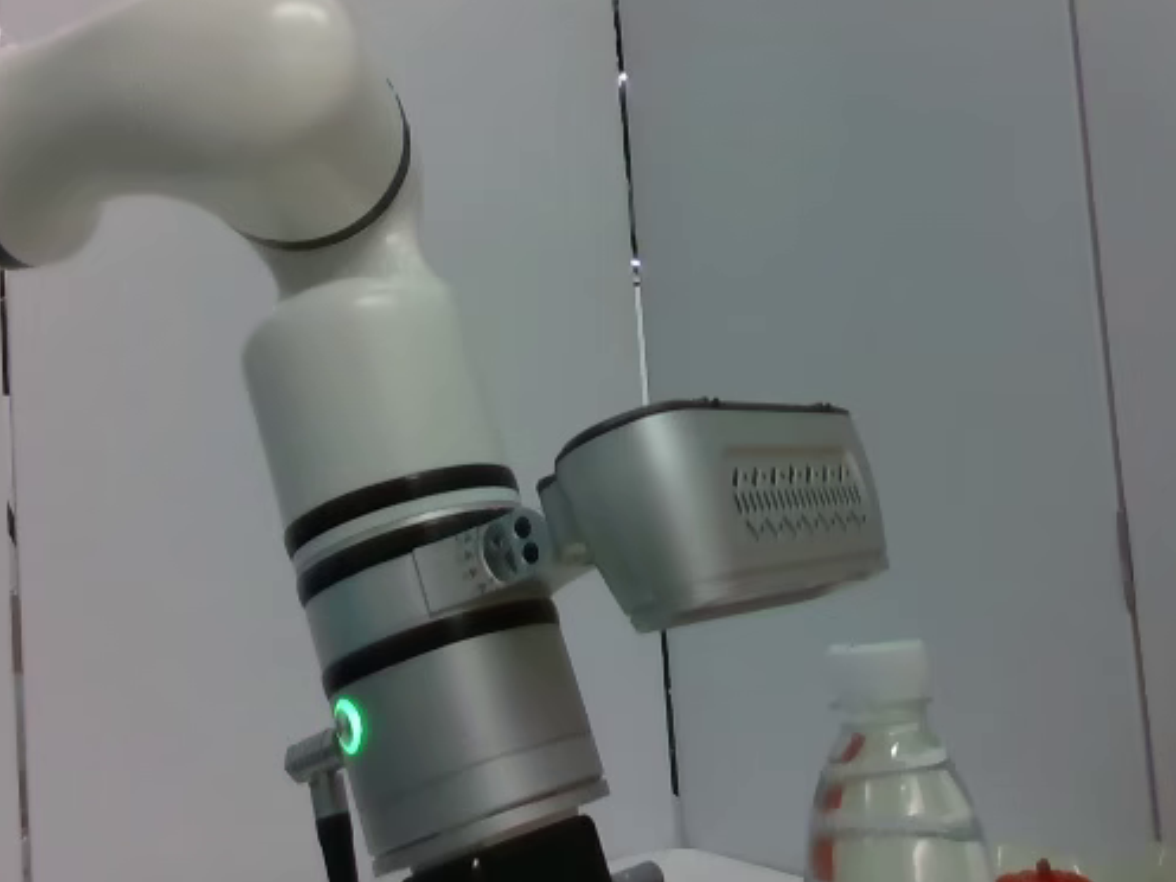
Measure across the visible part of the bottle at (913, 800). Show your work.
True size ≈ 4.9 cm
Endpoints: (814, 800), (968, 800)
Size in pixels = 968 − 814 = 154 px
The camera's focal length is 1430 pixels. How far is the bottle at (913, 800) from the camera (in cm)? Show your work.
Distance from the camera = focal length × true size / size in pixels = 1430 × 4.9 / 154 = 45.5 cm
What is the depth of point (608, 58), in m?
1.048
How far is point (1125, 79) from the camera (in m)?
0.689
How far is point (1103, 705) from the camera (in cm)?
70.6
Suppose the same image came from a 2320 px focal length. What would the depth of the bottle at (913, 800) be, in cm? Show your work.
Distance from the camera = focal length × true size / size in pixels = 2320 × 4.9 / 154 = 73.8 cm
